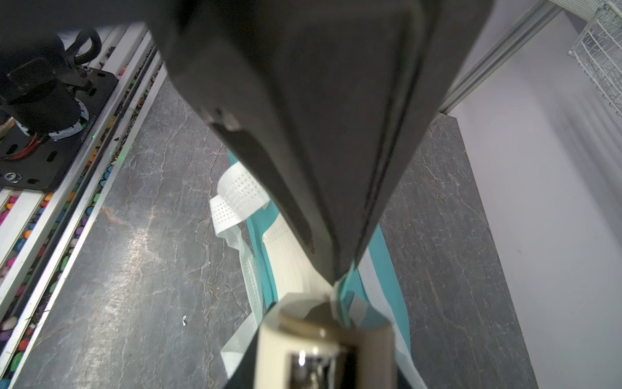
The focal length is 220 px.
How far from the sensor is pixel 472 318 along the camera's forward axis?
1.258 feet

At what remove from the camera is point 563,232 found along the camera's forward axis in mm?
374

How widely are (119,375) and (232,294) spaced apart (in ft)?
0.42

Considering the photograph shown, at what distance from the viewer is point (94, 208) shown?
0.28 m

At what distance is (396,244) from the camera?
1.302 ft

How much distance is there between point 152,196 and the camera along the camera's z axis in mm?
309

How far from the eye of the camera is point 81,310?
0.801 ft

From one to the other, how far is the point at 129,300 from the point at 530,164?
69.7 centimetres

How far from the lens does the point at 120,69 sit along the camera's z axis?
36.6cm

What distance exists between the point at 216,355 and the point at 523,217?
1.887ft

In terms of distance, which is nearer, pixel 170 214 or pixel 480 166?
pixel 170 214

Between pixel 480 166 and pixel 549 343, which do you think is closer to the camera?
pixel 549 343

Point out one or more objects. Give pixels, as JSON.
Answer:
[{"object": "cream stapler", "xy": [323, 344]}]

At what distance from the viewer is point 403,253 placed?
394mm

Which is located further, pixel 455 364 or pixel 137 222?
pixel 455 364

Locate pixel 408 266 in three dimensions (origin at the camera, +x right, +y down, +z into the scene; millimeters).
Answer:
(170, 127, 387)

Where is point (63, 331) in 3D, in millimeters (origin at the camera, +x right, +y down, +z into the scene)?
(-268, 143, 234)

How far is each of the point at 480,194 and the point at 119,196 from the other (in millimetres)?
700
